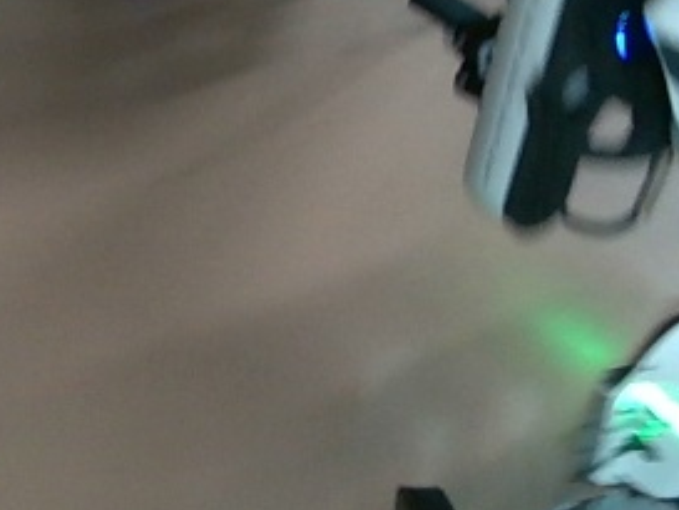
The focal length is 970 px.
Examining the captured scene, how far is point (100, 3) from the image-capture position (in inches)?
17.37

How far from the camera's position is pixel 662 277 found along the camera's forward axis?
959 millimetres

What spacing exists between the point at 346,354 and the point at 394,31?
9.86 inches

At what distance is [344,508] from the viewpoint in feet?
2.718

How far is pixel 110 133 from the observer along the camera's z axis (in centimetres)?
48.4

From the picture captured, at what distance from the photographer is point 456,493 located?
36.93 inches

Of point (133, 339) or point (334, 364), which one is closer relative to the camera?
point (133, 339)

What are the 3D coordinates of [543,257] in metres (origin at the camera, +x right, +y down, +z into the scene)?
(0.159, 0.000, 0.810)

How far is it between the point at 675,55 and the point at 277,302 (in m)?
0.360

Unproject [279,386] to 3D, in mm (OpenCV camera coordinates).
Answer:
(-44, 92, 688)

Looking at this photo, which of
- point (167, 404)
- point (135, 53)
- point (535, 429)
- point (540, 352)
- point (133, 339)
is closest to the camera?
point (135, 53)

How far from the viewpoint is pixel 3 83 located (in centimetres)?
43.1

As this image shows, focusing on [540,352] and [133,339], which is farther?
[540,352]

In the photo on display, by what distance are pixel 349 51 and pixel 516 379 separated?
425 mm

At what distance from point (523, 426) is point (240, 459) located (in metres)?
0.343

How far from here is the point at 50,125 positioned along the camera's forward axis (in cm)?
46.0

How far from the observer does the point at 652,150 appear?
1.252ft

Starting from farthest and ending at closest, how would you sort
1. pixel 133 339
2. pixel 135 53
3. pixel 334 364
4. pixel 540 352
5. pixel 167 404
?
pixel 540 352, pixel 334 364, pixel 167 404, pixel 133 339, pixel 135 53

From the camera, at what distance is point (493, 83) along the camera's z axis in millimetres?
365

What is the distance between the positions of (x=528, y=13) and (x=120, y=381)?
1.156 feet

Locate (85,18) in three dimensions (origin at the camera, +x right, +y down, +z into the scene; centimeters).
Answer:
(-12.0, -11.2, 44.1)

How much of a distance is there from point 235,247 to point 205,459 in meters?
0.176

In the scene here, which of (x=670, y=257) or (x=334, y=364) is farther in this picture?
(x=670, y=257)
